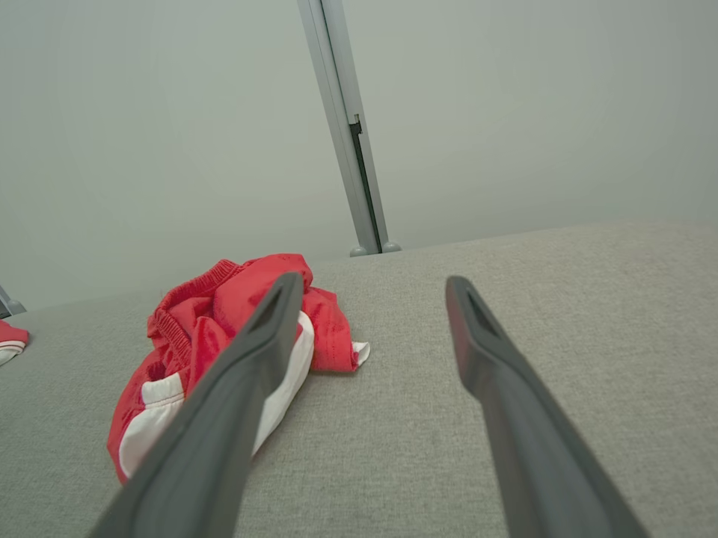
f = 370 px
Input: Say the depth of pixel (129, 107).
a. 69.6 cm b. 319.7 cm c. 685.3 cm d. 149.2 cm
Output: a
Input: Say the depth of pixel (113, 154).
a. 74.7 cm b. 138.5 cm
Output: a
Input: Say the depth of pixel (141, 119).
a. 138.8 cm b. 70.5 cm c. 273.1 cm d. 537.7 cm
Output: b
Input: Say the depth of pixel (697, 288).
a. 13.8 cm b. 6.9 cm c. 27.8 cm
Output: c
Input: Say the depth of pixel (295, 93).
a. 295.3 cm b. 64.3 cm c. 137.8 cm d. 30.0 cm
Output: b
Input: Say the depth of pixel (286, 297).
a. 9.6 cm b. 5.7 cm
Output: a
